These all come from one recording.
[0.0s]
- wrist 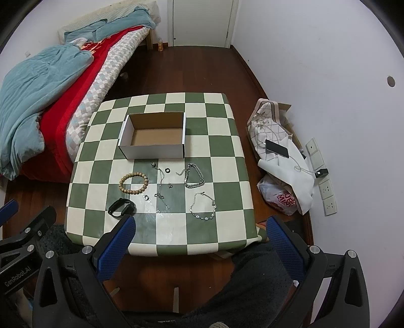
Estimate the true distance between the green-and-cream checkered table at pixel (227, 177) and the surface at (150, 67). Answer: In the real scene, the green-and-cream checkered table at pixel (227, 177) and the surface at (150, 67) are separated by 164 centimeters, point to point.
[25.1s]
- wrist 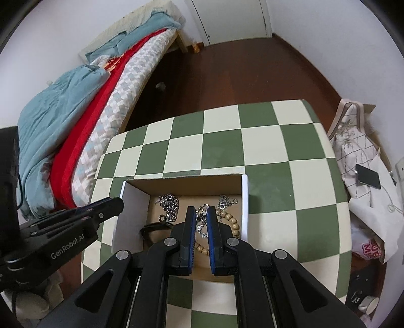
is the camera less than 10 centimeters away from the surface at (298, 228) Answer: no
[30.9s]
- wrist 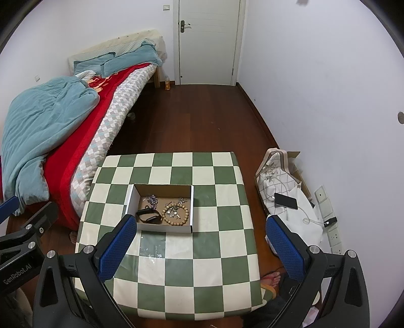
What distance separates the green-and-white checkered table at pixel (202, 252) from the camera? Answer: In this image, the depth of the green-and-white checkered table at pixel (202, 252) is roughly 37 centimeters.
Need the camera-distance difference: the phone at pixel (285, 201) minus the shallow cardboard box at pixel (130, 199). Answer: How much farther the phone at pixel (285, 201) is than the shallow cardboard box at pixel (130, 199) from the camera: 34 centimeters.
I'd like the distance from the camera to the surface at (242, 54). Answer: Relative to the camera, the surface at (242, 54) sits at a depth of 164 centimeters.
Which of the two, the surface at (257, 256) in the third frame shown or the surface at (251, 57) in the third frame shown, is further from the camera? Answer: Of the surface at (257, 256) in the third frame shown and the surface at (251, 57) in the third frame shown, the more remote from the camera is the surface at (251, 57) in the third frame shown.
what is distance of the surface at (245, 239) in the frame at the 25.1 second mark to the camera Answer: Along the camera's viewing axis, the surface at (245, 239) in the frame at the 25.1 second mark is 13 centimeters out.
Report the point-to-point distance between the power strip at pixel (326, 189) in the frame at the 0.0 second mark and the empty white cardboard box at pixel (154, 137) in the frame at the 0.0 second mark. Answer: The distance of the power strip at pixel (326, 189) in the frame at the 0.0 second mark from the empty white cardboard box at pixel (154, 137) in the frame at the 0.0 second mark is about 83 centimeters.
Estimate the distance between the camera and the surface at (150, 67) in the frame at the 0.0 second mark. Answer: The surface at (150, 67) in the frame at the 0.0 second mark is at a depth of 138 centimeters.
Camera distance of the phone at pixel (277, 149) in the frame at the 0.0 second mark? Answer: By my estimate, the phone at pixel (277, 149) in the frame at the 0.0 second mark is 76 centimeters from the camera.
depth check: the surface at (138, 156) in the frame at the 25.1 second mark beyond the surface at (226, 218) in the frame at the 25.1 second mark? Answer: yes
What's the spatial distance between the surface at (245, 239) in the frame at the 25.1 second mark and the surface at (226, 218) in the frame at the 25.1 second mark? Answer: From the surface at (245, 239) in the frame at the 25.1 second mark to the surface at (226, 218) in the frame at the 25.1 second mark it is 7 centimeters.
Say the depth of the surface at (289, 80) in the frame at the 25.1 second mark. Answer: Seen from the camera, the surface at (289, 80) in the frame at the 25.1 second mark lies at a depth of 87 centimeters.
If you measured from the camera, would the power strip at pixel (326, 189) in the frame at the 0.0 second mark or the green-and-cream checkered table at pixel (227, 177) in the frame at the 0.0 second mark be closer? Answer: Of the power strip at pixel (326, 189) in the frame at the 0.0 second mark and the green-and-cream checkered table at pixel (227, 177) in the frame at the 0.0 second mark, the lower depth value goes to the green-and-cream checkered table.
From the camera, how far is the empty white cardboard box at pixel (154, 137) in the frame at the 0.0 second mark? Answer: The estimated depth of the empty white cardboard box at pixel (154, 137) in the frame at the 0.0 second mark from the camera is 46 centimeters.
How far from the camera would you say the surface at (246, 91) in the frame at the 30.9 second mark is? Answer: From the lens, the surface at (246, 91) in the frame at the 30.9 second mark is about 175 centimeters away.
